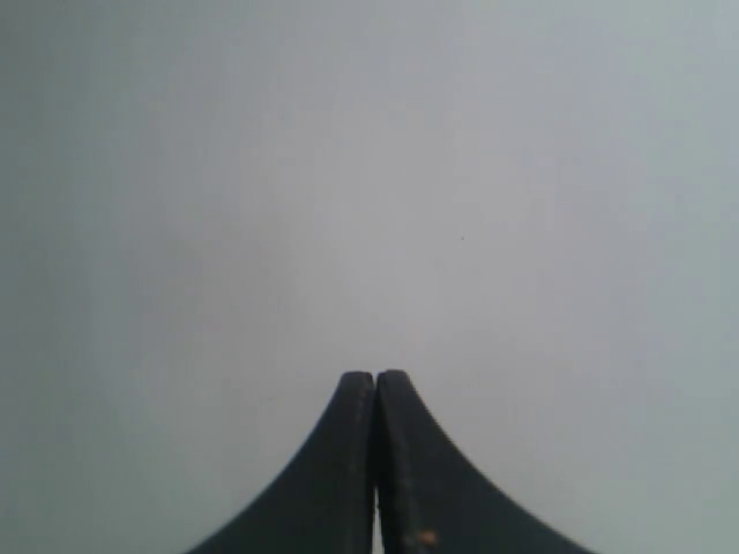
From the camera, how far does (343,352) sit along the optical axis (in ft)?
2.423

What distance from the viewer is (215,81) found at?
0.721m

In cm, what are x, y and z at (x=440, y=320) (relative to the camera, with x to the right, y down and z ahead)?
(9.0, 8.2, 70.0)

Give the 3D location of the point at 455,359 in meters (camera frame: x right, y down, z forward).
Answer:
(0.108, 0.130, 0.699)

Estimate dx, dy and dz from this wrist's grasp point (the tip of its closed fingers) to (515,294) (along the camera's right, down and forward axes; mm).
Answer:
(173, 14, 550)

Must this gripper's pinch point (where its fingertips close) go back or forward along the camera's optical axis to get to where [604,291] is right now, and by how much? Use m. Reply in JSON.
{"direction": "forward", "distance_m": 0.519}

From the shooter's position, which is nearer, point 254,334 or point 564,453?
point 564,453

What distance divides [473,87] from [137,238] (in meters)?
0.482

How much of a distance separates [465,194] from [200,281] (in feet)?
1.219

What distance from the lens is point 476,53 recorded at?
65.8 centimetres

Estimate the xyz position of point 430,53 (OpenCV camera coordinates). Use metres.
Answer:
(0.074, -0.235, 0.671)

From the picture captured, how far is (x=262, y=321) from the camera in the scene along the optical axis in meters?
0.760

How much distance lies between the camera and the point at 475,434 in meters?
0.700

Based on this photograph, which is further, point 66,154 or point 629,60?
point 66,154

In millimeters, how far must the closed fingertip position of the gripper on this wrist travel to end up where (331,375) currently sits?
642

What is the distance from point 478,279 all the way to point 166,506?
555 mm

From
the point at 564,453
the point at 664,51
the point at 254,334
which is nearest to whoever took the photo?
the point at 664,51

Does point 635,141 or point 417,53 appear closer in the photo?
point 635,141

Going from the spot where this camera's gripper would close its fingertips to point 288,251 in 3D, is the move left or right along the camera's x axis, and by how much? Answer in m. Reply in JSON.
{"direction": "left", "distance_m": 0.105}

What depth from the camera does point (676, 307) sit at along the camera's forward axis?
24.25 inches

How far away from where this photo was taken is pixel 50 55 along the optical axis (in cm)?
76.6

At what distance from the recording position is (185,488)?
2.683 feet

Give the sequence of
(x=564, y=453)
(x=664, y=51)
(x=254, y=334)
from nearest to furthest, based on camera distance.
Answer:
(x=664, y=51) → (x=564, y=453) → (x=254, y=334)

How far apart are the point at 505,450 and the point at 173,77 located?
61.9 centimetres

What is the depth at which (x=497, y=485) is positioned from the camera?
689 millimetres

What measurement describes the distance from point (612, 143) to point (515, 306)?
0.688ft

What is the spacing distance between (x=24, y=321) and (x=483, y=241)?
0.660 meters
